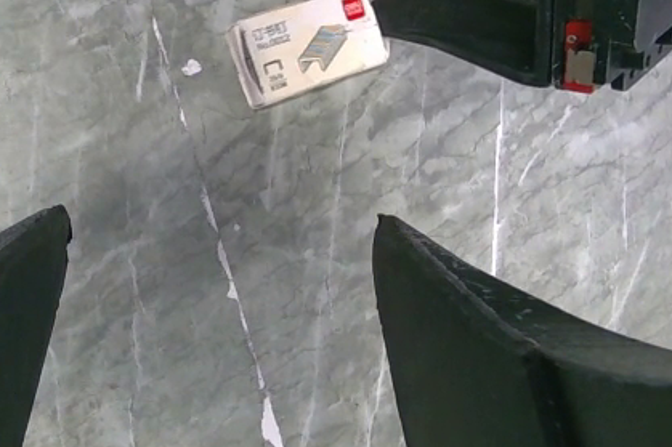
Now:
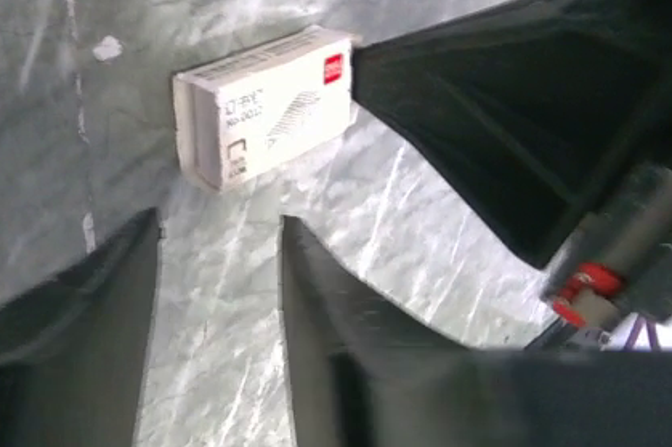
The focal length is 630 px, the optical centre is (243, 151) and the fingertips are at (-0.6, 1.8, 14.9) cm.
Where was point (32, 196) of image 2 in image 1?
[158, 170]
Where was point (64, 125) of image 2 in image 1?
[171, 121]
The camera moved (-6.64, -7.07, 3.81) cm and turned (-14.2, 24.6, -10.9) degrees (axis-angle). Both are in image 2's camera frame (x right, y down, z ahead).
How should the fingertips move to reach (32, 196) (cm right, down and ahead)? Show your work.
Match in image 1: (158, 170)
Lens distortion: small
Corrected for the turn = (158, 170) rotated by (14.2, -24.6, 10.9) degrees = (-148, -51)
Disparity in y = -51 - 196 = -247 px
Pixels from centre = -51 - 151 = -202 px
Depth = (focal length * move down - pixels from centre * move ahead) / disparity = (630 * (-7.07) - (-202) * 3.81) / (-247) = (-4454.1 - (-769.62)) / (-247) = -3684.48 / (-247) = 14.9 cm
Right of the camera = (x - centre x) * depth / focal length = (32 - 243) * 14.9 / 630 = -5.0 cm
Down from the camera = (y - centre y) * depth / focal length = (196 - 151) * 14.9 / 630 = 1.1 cm
Offset = (right, down, depth) - fingertips = (-5.0, 1.1, 14.9) - (-0.6, 1.8, 14.9) = (-4.4, -0.7, 0.0) cm
Between the fingers? maybe
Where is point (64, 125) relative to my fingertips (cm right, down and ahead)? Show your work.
Match in image 1: (171, 121)
Lens distortion: small
Corrected for the turn = (171, 121) rotated by (14.2, -24.6, 10.9) degrees = (-123, -107)
Disparity in y = -107 - 125 = -232 px
Pixels from centre = -107 - 151 = -258 px
Depth = (focal length * move down - pixels from centre * move ahead) / disparity = (630 * (-7.07) - (-258) * 3.81) / (-232) = (-4454.1 - (-982.98)) / (-232) = -3471.12 / (-232) = 15.0 cm
Right of the camera = (x - centre x) * depth / focal length = (64 - 243) * 15.0 / 630 = -4.3 cm
Down from the camera = (y - centre y) * depth / focal length = (125 - 151) * 15.0 / 630 = -0.6 cm
Offset = (right, down, depth) - fingertips = (-4.3, -0.6, 15.0) - (-0.6, 1.8, 14.9) = (-3.7, -2.4, 0.1) cm
Between the fingers? no
